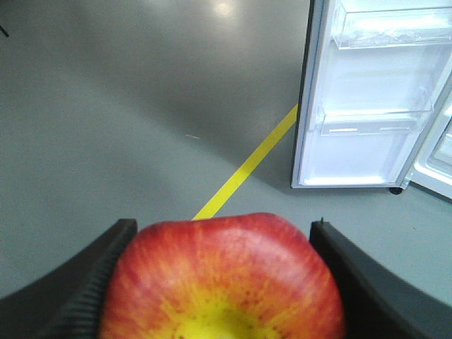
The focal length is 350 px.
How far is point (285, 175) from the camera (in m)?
1.392
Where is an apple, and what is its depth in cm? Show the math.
Pixel: (241, 277)
Opposite edges: (112, 276), (332, 276)
Span in pixels = 332 − 112 = 220 px
True span ≈ 5.8 cm
Distance from the camera = focal length × true span ÷ span in pixels = 350 × 5.8 ÷ 220 = 9.2 cm
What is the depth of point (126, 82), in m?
1.877
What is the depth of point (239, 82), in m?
1.800
